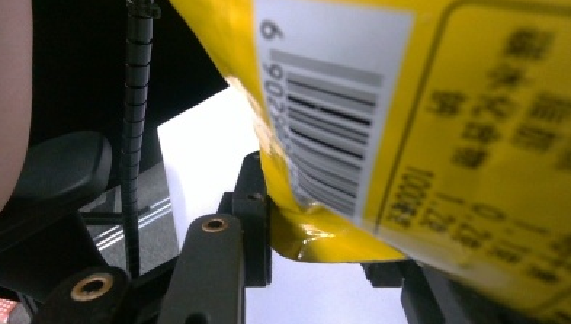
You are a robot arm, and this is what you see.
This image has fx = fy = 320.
Find the real distance, not the image one, between point (275, 292) and point (202, 157). No need to be exact. 16 centimetres
For this image, determine the depth of point (202, 157). No need to be exact. 31 centimetres
Give the 3D distance separating point (162, 214) and point (307, 253). No need to be exact. 130 centimetres
Point (275, 292) is it farther from camera than point (307, 253)? Answer yes or no. Yes
